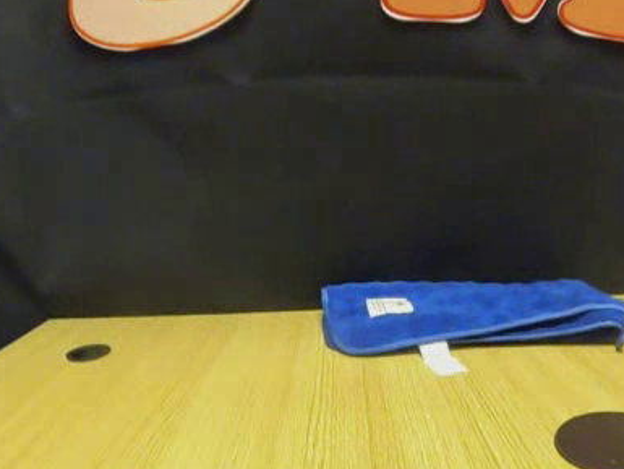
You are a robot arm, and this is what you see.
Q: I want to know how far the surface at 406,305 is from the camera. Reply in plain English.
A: The surface at 406,305 has a depth from the camera of 600 mm.
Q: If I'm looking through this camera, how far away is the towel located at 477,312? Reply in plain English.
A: The towel located at 477,312 lies at roughly 568 mm from the camera.
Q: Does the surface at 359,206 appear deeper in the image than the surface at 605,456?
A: yes
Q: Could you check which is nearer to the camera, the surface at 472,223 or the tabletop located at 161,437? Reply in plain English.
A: Of the surface at 472,223 and the tabletop located at 161,437, the one in front from the camera's view is the tabletop located at 161,437.
